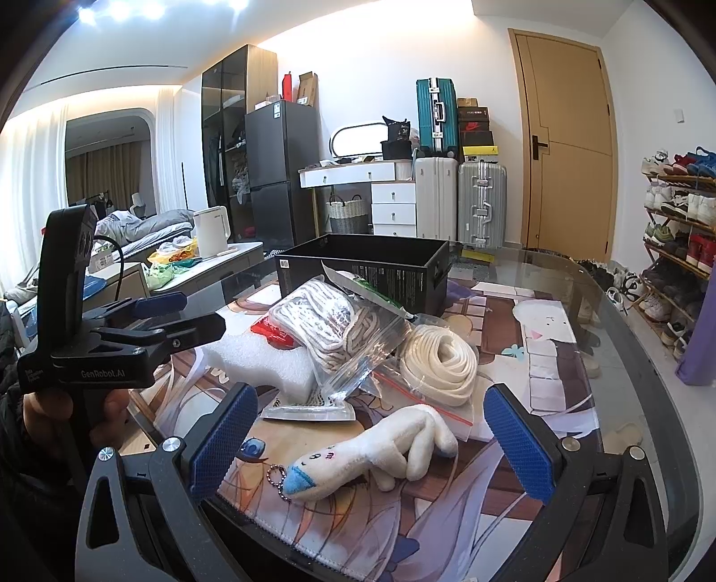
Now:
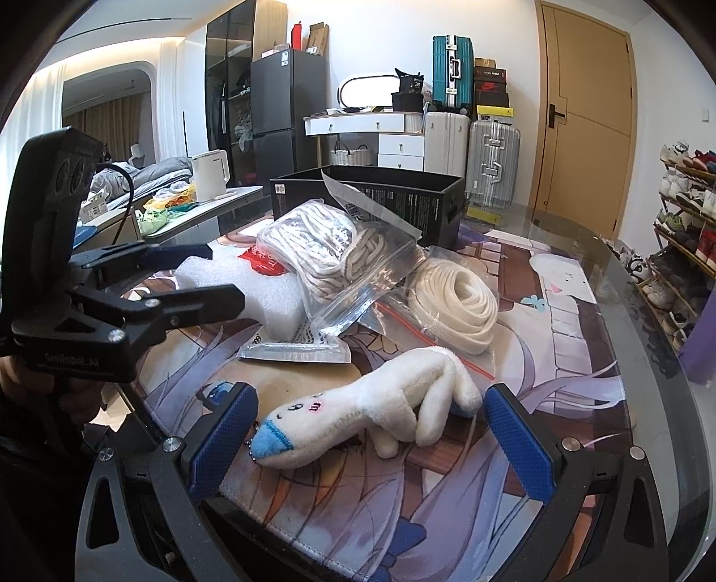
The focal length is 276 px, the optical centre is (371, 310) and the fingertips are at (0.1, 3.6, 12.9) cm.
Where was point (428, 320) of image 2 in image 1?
[415, 383]
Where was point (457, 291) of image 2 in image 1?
[441, 354]
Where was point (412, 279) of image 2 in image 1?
[402, 349]
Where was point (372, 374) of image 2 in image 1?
[371, 429]
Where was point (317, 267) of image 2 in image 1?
[324, 343]
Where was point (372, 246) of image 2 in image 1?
[367, 323]
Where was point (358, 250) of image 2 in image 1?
[356, 328]
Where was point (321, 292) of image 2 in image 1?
[328, 364]
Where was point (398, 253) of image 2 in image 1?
[389, 328]
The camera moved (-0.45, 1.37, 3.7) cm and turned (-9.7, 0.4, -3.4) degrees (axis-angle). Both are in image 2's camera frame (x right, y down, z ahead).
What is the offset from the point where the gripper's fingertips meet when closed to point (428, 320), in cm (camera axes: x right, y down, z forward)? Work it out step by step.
Match in image 1: (415, 383)
Lens distortion: small
With the camera's turn undone = (415, 383) rotated by (9.7, -0.4, 3.4) degrees = (409, 337)
Disparity in x = 409 − 428 = -19 px
Pixels from centre = 409 − 371 = 38 px
Depth = (focal length × move right − pixels from centre × move ahead) ÷ disparity = (276 × (-0.45) − 38 × 3.7) ÷ (-19) = (-124.2 − 140.6) ÷ (-19) = -264.8 ÷ (-19) = 13.9 cm
Right of the camera = (x − centre x) × depth ÷ focal length = (428 − 371) × 13.9 ÷ 276 = 2.9 cm
Down from the camera = (y − centre y) × depth ÷ focal length = (320 − 310) × 13.9 ÷ 276 = 0.5 cm
Offset = (right, down, depth) − fingertips = (2.9, 0.5, 13.9) − (0.1, 3.6, 12.9) = (2.8, -3.1, 1.0) cm
Between the fingers? no
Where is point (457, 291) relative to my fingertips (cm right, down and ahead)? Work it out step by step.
Match in image 1: (441, 354)
Lens distortion: small
With the camera's turn undone = (441, 354) rotated by (9.7, -0.4, 3.4) degrees = (437, 311)
Disparity in x = 437 − 457 = -20 px
Pixels from centre = 437 − 371 = 66 px
Depth = (focal length × move right − pixels from centre × move ahead) ÷ disparity = (276 × (-0.45) − 66 × 3.7) ÷ (-20) = (-124.2 − 244.2) ÷ (-20) = -368.4 ÷ (-20) = 18.4 cm
Right of the camera ≈ 5.9 cm
Down from the camera ≈ -1.3 cm
Offset = (right, down, depth) − fingertips = (5.9, -1.3, 18.4) − (0.1, 3.6, 12.9) = (5.8, -4.9, 5.5) cm
Between the fingers? no
